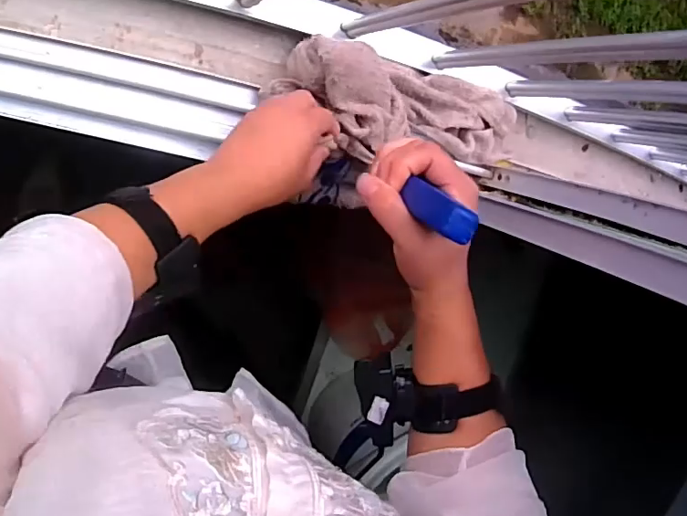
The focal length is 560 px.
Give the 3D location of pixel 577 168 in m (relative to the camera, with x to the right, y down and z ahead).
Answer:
(0.334, -0.105, 0.727)

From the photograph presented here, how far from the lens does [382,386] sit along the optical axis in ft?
1.386

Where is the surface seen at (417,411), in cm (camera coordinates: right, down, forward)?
(5.9, 11.0, 39.6)

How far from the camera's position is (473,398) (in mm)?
385

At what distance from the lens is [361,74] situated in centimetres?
47.4

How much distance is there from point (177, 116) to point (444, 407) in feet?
1.089

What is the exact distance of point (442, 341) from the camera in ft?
1.254

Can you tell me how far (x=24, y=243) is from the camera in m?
0.257

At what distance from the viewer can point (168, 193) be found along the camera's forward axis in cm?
34.1

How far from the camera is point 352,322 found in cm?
125.4

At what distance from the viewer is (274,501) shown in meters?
0.248

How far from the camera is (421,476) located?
0.380 metres

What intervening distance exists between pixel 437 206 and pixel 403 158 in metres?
0.046

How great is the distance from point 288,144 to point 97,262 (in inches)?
6.76

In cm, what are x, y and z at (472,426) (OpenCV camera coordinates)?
(9.8, 11.9, 38.3)
